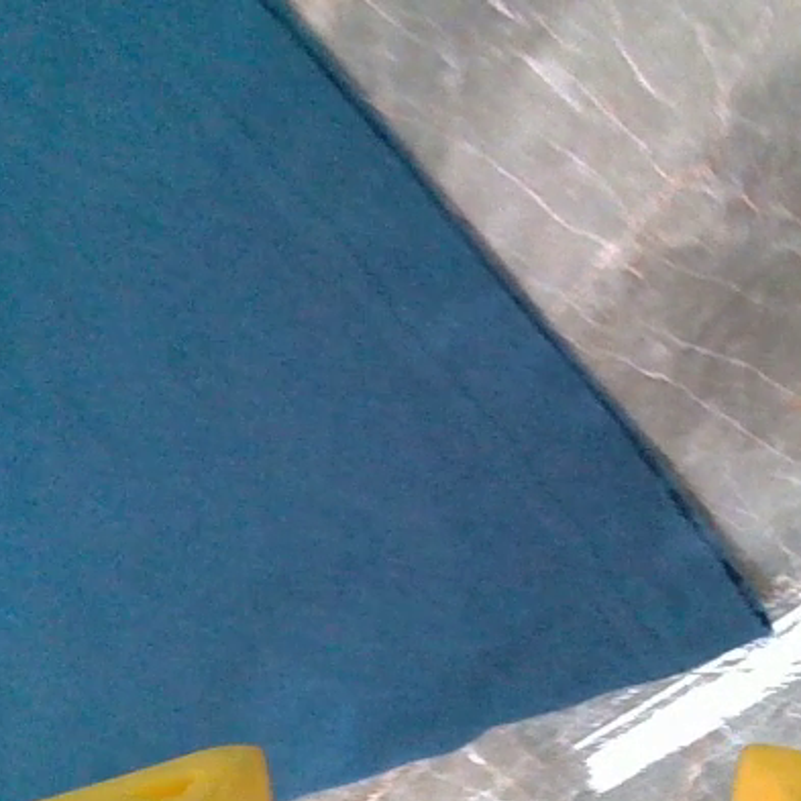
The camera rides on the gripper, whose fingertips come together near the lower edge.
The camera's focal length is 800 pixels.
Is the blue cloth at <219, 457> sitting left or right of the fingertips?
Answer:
left
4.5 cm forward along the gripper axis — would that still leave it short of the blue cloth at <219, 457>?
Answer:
yep
